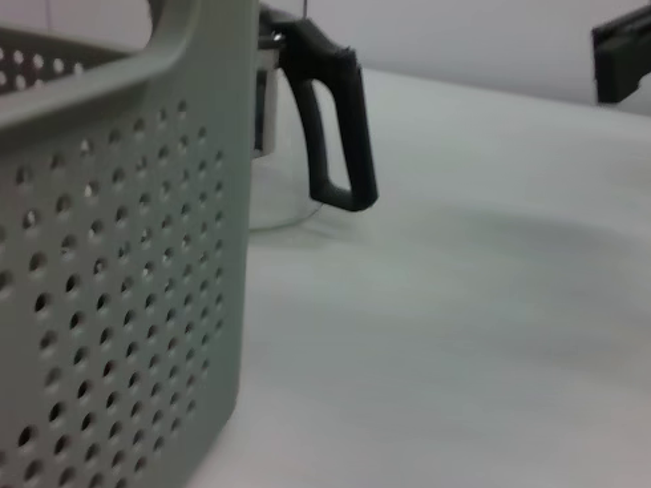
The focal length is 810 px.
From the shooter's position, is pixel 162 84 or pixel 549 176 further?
pixel 549 176

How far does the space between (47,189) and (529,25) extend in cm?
68.3

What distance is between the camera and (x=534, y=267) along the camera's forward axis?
462 millimetres

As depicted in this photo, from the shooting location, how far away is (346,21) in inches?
33.57

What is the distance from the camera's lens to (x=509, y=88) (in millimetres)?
812

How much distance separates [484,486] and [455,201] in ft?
0.90

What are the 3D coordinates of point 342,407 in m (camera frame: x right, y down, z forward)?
(0.007, 0.069, 0.337)

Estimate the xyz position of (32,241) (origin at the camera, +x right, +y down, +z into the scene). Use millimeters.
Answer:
(-64, -1, 179)

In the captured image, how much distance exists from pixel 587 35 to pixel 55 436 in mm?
688

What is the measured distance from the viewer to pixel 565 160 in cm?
62.9

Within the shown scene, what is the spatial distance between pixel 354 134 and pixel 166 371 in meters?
0.23

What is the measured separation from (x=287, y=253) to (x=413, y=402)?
0.15 metres

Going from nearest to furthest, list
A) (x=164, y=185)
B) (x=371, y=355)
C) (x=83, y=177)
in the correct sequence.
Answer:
(x=83, y=177)
(x=164, y=185)
(x=371, y=355)

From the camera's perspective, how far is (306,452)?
1.018 ft

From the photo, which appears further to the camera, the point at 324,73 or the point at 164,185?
the point at 324,73

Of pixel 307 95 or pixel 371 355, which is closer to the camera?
pixel 371 355

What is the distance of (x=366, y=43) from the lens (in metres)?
0.85

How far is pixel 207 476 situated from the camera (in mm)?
296

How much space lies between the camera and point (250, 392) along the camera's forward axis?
34.2 centimetres

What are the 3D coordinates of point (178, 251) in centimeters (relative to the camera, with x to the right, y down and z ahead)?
(-4.3, 0.2, 24.0)

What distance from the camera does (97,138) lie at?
0.19 metres

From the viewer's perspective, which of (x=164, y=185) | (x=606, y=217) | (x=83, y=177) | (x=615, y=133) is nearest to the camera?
(x=83, y=177)

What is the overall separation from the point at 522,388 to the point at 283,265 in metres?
0.15
